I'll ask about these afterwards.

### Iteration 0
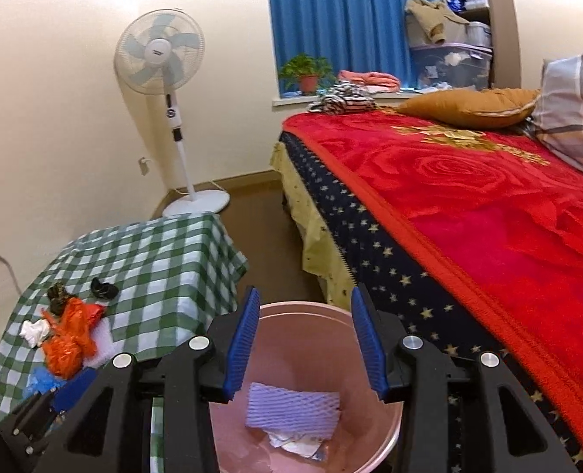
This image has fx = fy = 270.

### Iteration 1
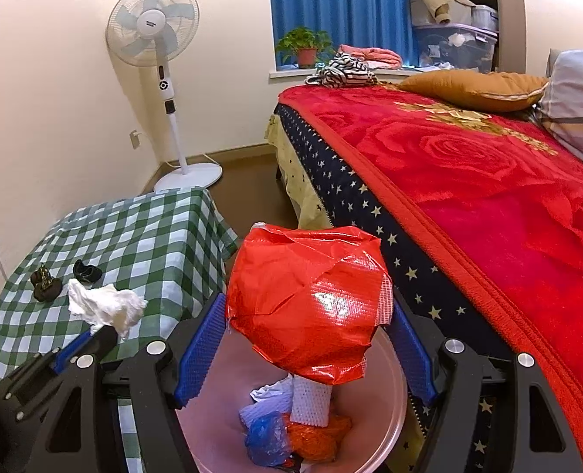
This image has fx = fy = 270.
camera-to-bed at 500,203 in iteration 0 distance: 228 mm

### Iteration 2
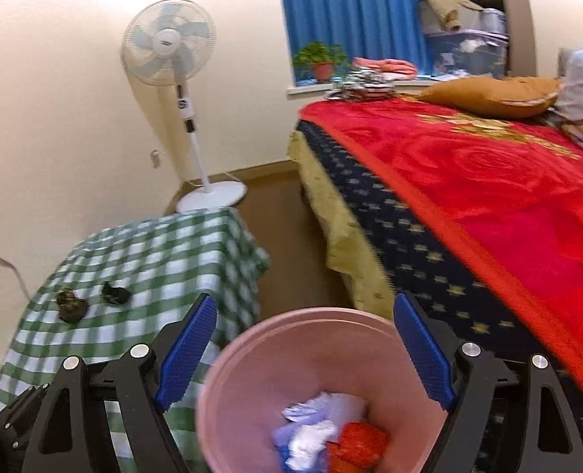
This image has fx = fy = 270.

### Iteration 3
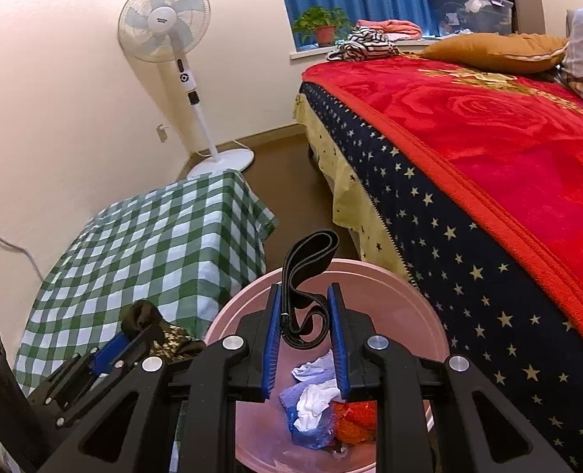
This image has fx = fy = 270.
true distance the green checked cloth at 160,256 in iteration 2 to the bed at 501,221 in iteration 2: 512 mm
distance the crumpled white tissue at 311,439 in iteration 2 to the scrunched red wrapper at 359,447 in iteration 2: 75 mm
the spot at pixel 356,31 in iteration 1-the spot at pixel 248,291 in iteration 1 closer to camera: the spot at pixel 248,291 in iteration 1
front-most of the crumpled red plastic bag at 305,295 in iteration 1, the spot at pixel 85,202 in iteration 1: the crumpled red plastic bag at 305,295 in iteration 1
